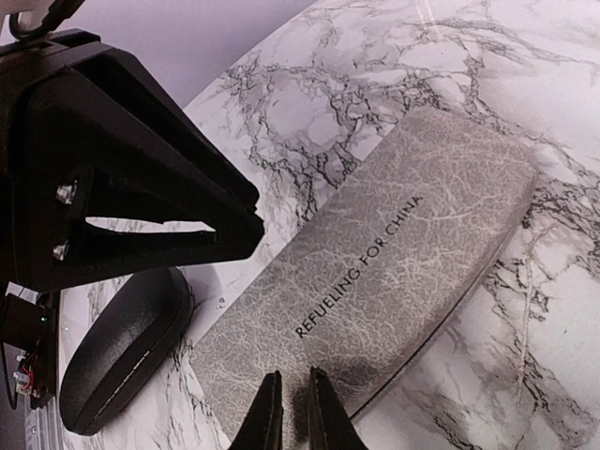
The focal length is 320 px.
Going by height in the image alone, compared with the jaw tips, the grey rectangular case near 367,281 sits higher.
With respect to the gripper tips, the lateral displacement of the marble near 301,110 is 0.7cm right.
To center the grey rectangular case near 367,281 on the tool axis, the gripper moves 2.5cm right and 2.2cm up.
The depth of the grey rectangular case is 10.7cm.
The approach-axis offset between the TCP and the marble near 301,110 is 20.2cm.
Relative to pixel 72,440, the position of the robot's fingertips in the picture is higher.
